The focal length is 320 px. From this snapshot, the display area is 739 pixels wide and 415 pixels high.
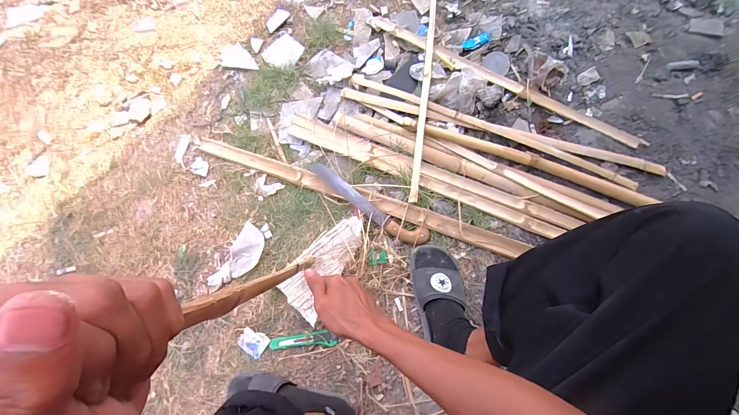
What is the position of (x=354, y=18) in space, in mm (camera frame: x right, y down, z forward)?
(-46, -571, 965)

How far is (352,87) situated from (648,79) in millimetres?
785

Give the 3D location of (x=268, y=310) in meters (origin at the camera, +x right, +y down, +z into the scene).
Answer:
(-0.225, 0.229, 0.708)

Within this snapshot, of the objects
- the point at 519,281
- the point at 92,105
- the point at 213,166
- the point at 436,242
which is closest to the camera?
the point at 519,281

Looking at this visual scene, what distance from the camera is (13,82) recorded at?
94.4cm

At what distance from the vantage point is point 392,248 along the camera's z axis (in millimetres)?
733

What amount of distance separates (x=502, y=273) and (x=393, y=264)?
27.0cm

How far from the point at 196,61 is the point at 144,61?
0.168 m

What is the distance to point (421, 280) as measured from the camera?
2.138ft

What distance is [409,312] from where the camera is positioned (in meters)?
0.687

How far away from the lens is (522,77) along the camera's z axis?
867 mm

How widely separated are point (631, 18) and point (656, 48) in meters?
0.117

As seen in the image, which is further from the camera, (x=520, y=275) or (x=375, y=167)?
(x=375, y=167)

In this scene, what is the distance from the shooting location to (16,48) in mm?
980

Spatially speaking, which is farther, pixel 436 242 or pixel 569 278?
pixel 436 242

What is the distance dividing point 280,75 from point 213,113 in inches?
8.46

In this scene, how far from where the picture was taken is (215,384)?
67.0cm

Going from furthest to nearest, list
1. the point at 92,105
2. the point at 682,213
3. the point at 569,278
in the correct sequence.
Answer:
the point at 92,105 → the point at 569,278 → the point at 682,213

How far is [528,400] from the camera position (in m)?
0.267

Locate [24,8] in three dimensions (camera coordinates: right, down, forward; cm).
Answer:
(-111.1, -64.1, 102.6)

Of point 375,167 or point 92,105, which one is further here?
point 92,105

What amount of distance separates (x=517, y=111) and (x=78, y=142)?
120.2 cm

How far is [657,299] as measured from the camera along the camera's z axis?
0.944ft
